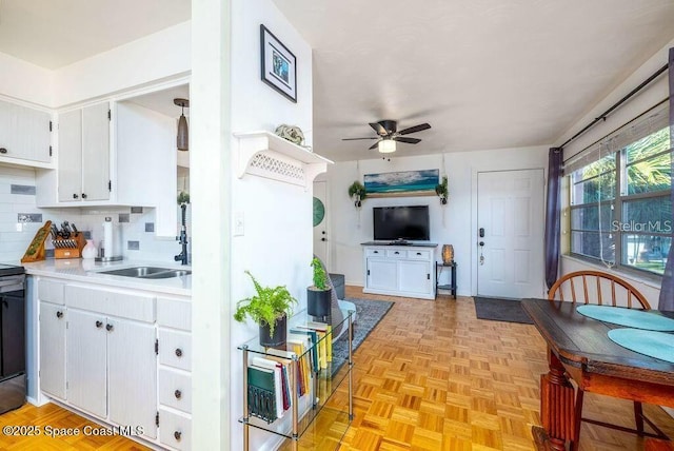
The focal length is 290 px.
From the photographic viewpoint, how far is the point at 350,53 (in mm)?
1974

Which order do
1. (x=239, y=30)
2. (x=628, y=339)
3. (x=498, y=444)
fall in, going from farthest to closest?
1. (x=498, y=444)
2. (x=239, y=30)
3. (x=628, y=339)

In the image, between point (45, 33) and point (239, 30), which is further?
point (45, 33)

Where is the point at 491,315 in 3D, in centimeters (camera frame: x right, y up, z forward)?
(198, -116, 375)

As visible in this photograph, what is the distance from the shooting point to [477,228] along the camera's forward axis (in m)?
4.70

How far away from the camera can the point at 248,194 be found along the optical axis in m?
1.34

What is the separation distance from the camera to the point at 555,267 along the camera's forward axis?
3.69 metres

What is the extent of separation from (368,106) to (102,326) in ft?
8.78

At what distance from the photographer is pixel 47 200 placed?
2324mm

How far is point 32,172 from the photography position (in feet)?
7.78

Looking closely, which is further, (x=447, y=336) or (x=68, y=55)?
(x=447, y=336)

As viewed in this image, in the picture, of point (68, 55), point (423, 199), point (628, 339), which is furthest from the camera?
point (423, 199)

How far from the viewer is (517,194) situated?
447 centimetres

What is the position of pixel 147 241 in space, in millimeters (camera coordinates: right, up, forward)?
(-1485, -128, 2289)

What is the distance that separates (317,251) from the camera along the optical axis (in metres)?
5.71

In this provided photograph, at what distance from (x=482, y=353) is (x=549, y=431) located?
1323 millimetres

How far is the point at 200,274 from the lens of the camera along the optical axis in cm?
121

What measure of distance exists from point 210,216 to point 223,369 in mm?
630

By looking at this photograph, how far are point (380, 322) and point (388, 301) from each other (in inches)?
35.1

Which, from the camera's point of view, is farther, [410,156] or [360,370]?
[410,156]

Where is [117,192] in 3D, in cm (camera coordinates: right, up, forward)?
(-154, 23, 204)

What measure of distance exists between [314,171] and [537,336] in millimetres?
2971

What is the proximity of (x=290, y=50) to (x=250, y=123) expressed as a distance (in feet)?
2.07
